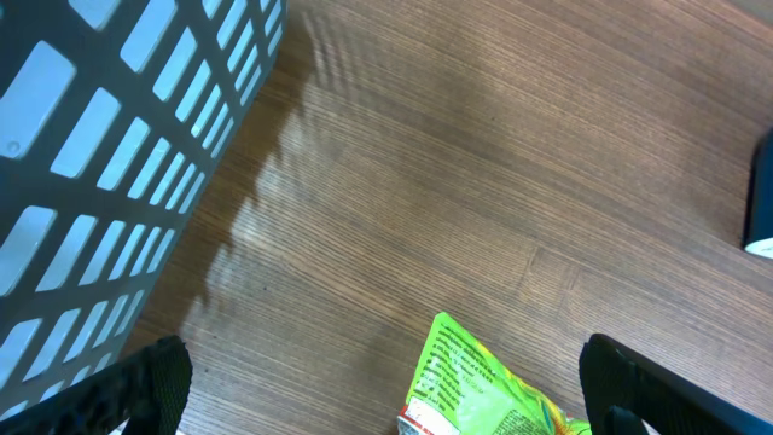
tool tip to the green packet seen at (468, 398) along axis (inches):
4.1
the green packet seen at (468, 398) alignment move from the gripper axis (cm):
5.2 right, then 14.1 down
